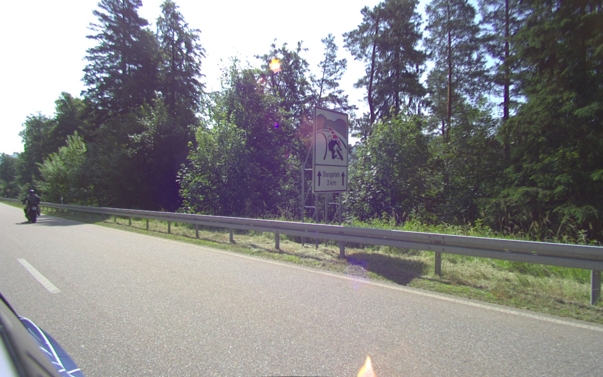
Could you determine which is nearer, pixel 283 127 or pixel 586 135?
pixel 586 135

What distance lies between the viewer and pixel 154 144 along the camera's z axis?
76.9ft

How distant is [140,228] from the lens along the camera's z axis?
1350cm

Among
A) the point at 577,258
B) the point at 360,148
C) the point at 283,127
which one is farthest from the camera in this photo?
the point at 360,148

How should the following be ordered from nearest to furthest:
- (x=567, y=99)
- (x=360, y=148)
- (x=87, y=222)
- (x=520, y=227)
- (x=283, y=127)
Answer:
(x=567, y=99)
(x=520, y=227)
(x=87, y=222)
(x=283, y=127)
(x=360, y=148)

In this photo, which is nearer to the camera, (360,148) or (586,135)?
(586,135)

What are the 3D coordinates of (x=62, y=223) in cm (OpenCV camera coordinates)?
(-1268, 190, 1692)

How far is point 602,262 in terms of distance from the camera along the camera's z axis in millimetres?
4013

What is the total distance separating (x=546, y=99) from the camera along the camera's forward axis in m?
11.4

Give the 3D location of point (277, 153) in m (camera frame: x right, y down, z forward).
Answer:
(-1.35, -2.33, 22.21)

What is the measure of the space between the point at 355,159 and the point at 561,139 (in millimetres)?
37919

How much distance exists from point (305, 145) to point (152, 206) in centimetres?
2094

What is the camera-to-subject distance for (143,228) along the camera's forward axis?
13.2 m

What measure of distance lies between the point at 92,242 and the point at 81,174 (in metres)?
22.5

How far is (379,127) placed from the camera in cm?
1494

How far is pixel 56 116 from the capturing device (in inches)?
2812

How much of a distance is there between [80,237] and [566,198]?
1803 cm

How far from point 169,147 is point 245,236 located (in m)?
17.2

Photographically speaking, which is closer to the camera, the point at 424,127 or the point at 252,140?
the point at 424,127

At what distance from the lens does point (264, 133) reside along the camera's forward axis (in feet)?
62.4

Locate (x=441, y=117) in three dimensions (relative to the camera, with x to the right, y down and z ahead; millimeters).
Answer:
(13574, -6391, 29383)

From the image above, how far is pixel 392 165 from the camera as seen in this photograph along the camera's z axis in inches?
558

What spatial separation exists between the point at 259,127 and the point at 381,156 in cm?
851
